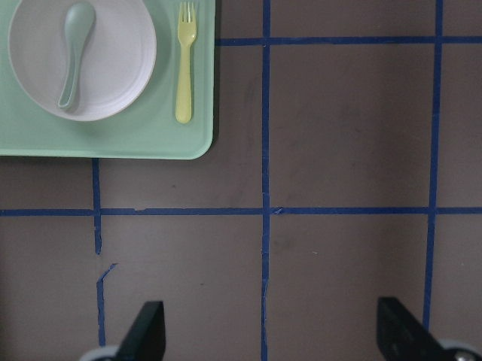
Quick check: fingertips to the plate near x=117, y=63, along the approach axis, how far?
About 340 mm
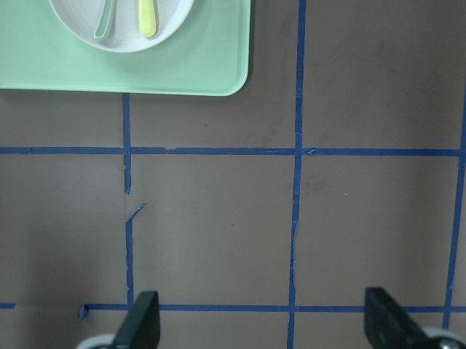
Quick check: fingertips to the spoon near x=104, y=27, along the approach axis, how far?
About 321 mm
